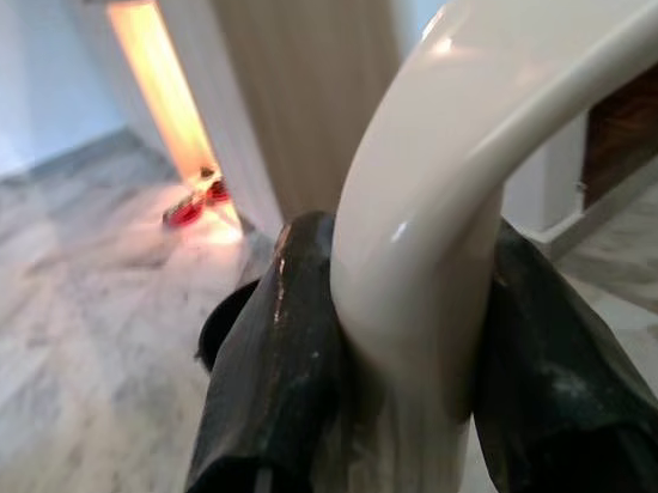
The spot at pixel (418, 401) and the spot at pixel (256, 10): which one is nearer to the camera? Answer: Should be the spot at pixel (418, 401).
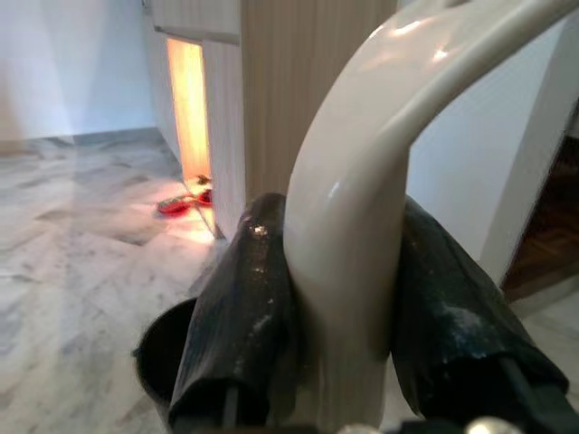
The spot at pixel (355, 339) and the spot at pixel (574, 350): which one is nearer to the camera? Answer: Should be the spot at pixel (355, 339).
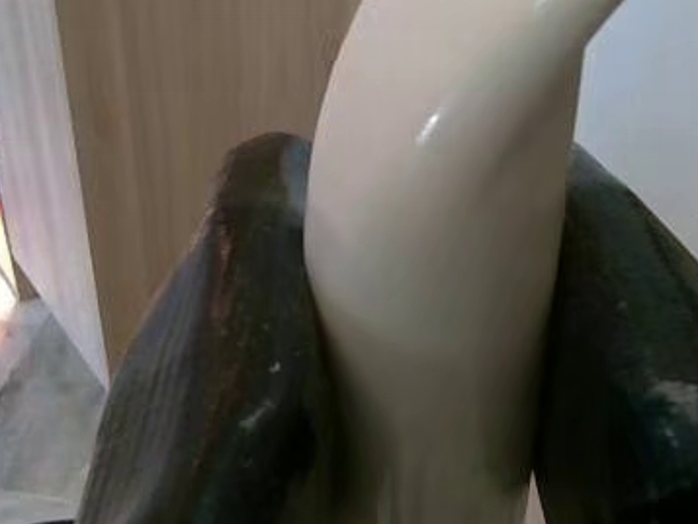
The spot at pixel (55, 425) and the spot at pixel (114, 10): which one is nearer to the camera? Answer: Should be the spot at pixel (114, 10).
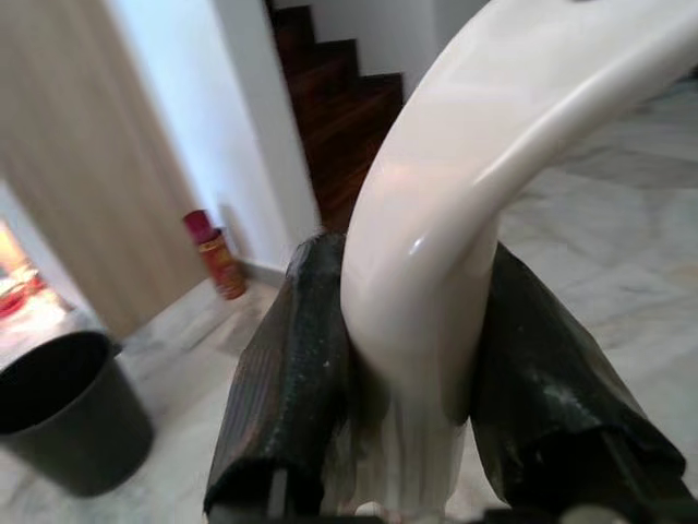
The spot at pixel (260, 332) and the spot at pixel (152, 455): which one is nearer to the camera? Answer: Should be the spot at pixel (260, 332).
